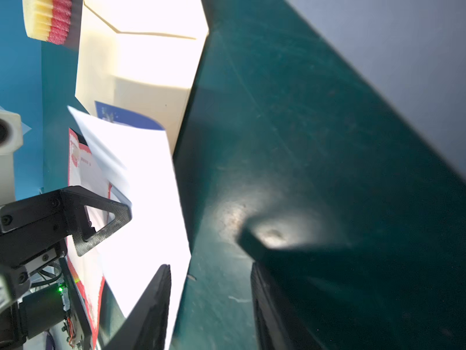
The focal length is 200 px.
How much does the wrist need to advance for the fingertips to be even with the cream envelope at (141, 38)? 11 cm
How far is the paper at (149, 243) beyond where the jaws currently end, along the gripper axis? 6 cm
how much do we translate the arm in the plane normal to the approach direction to target the cream envelope at (141, 38) 5 cm left and 10 cm up
What's the sideways correction so the jaws line up with the paper at (149, 243)? 5 cm left
